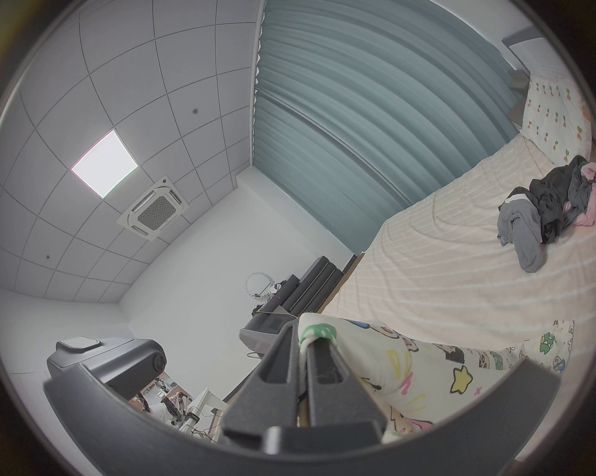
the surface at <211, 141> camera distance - 1.98 m
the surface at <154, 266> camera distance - 2.57 m
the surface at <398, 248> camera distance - 1.09 m
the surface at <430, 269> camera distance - 0.65 m
